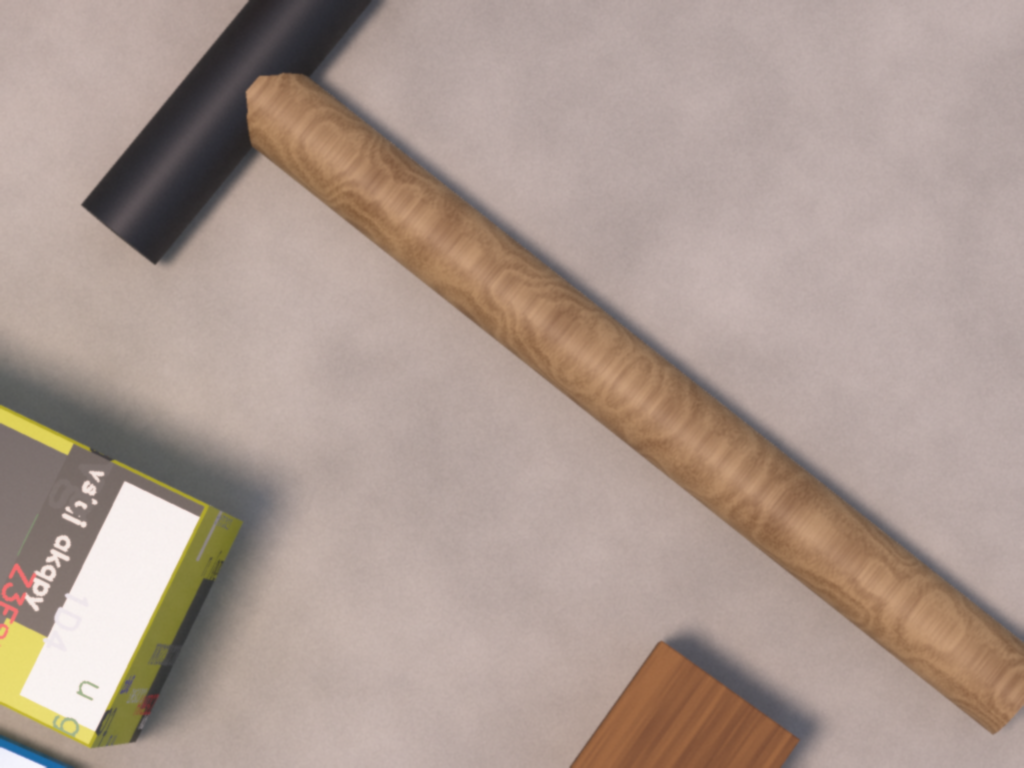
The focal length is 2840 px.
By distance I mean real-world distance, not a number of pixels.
Q: how far the spot at (665, 465) from the spot at (150, 112)
Say it as you would aloud.
A: eighteen centimetres
Q: How far off is the spot at (665, 465) from whoever took this picture? Say it as you would aloud.
A: seventy-seven centimetres
Q: What's the depth of the spot at (978, 660) in this frame? Say it as you would aloud.
A: seventy-six centimetres
Q: What's the 3D distance the spot at (598, 753) to the spot at (61, 684)? Say it as you would aloud.
A: fourteen centimetres
Q: Could you estimate how far the spot at (61, 684) is from the camera? Say it as you would aloud.
A: seventy-one centimetres
Q: Let me know whether the spot at (598, 753) is farther from the camera than 150 centimetres. Return a boolean.
A: false
